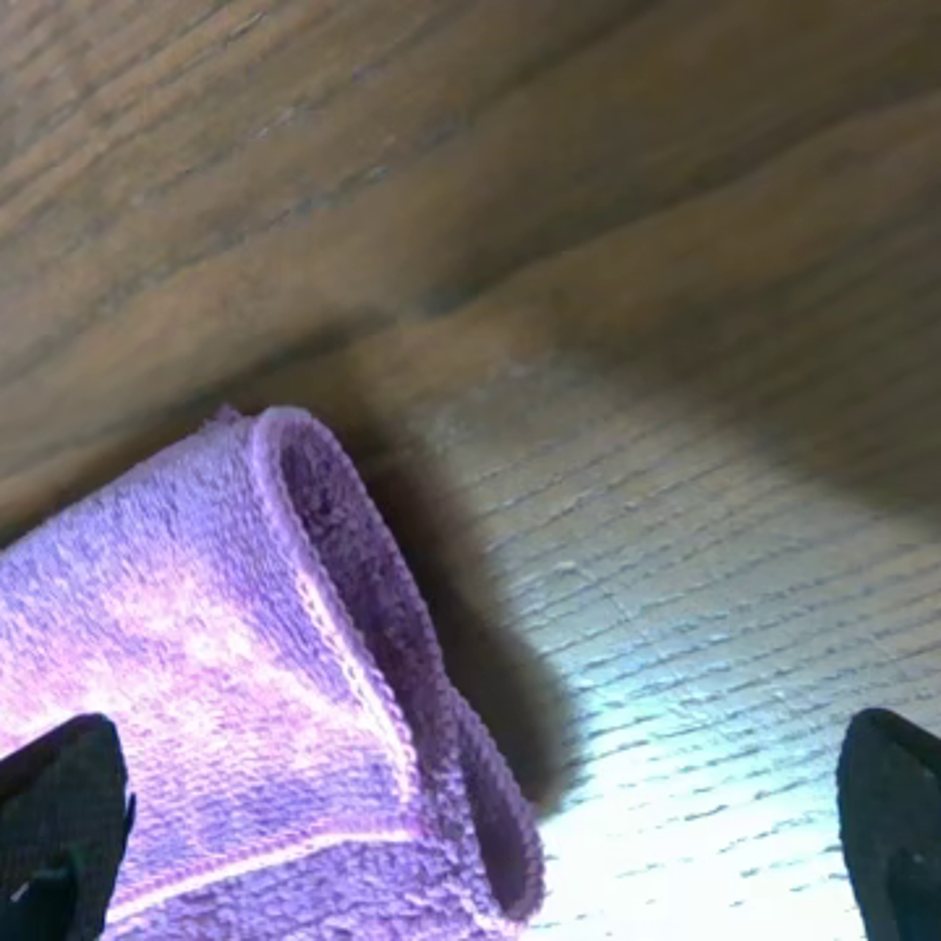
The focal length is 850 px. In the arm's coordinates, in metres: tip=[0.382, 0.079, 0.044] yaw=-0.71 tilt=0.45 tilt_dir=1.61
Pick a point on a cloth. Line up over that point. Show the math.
Cloth: at (202, 610)
Going straight down, the gripper lands at: (569, 638)
Error right in the image ~ -0.052 m
Error up in the image ~ 0.008 m
Image right, in the arm's axes = (cos(yaw), sin(yaw)) = (cos(-0.71), sin(-0.71)) = (0.758, -0.652)
Image up, in the arm's axes = (-sin(yaw), cos(yaw)) = (0.652, 0.758)
Move = error right * image right + error up * image up = -0.052 * (0.758, -0.652) + 0.008 * (0.652, 0.758) = (-0.034, 0.040) m
New position = tip + move = (0.382, 0.079) + (-0.034, 0.040) = (0.348, 0.119) m
Length of the move = sqrt((-0.034)**2 + 0.040**2) = 0.052 m
Lined up already (within 0.02 m)? 0.052 >= 0.02, so no
